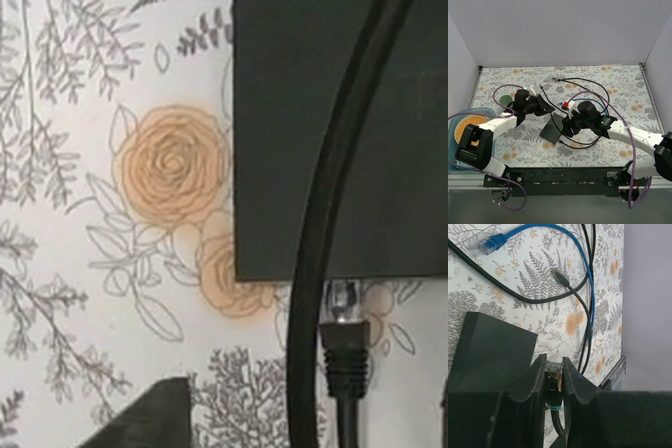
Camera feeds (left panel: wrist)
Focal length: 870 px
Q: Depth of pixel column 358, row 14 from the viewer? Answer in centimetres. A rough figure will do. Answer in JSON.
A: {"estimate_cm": 24}
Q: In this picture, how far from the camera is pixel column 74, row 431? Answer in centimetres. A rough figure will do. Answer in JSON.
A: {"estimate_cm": 29}
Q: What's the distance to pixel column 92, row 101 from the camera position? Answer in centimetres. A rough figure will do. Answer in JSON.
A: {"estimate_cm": 30}
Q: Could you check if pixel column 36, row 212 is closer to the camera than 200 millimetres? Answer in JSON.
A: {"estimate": false}
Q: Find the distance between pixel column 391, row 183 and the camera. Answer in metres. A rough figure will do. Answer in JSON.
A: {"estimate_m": 0.23}
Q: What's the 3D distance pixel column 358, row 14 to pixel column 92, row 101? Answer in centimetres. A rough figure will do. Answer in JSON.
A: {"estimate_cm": 10}
